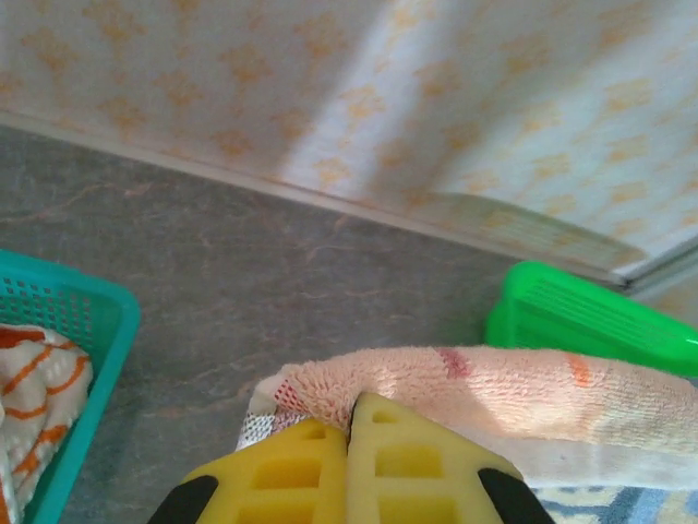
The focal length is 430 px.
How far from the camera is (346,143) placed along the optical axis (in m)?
0.58

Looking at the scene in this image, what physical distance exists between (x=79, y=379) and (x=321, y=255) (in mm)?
313

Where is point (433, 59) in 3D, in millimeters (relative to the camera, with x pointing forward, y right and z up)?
(474, 100, 226)

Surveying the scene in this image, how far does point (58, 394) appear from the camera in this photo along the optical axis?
1.264 ft

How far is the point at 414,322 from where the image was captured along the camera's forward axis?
0.59 metres

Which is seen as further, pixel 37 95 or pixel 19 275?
pixel 37 95

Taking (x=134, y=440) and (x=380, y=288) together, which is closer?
(x=134, y=440)

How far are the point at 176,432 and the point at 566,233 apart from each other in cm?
66.1

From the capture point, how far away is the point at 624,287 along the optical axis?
819mm

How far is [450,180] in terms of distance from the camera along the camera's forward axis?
63.2 centimetres

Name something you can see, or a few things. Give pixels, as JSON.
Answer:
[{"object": "fuzzy hem", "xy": [480, 388]}]

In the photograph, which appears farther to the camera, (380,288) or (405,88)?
(380,288)

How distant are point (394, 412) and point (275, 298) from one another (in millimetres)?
461

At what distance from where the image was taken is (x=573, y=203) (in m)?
0.66

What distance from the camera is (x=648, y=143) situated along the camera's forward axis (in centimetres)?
55.8

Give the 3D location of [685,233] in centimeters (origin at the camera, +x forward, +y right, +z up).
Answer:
(71.2, 57.3, 5.0)

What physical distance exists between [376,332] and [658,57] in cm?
44.3

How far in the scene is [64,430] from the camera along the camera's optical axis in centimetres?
37.2
